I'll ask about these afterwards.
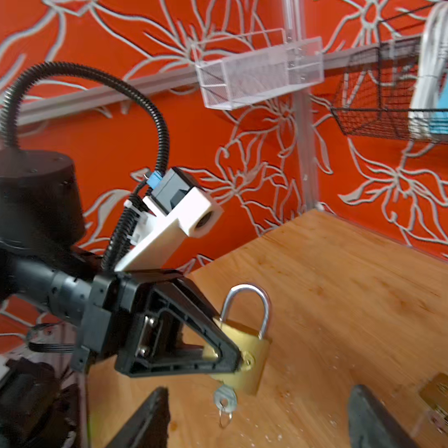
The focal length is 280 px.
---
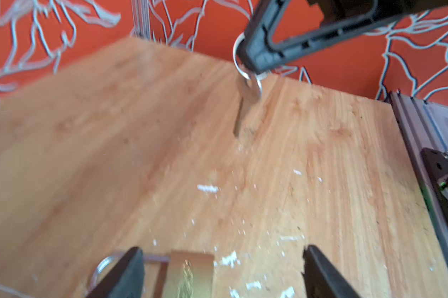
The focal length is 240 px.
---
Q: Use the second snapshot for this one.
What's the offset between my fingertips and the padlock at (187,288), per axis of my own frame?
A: 1.2 inches to the left; 5.7 inches down; 2.9 inches forward
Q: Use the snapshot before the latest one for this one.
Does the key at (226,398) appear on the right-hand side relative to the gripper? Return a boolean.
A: false
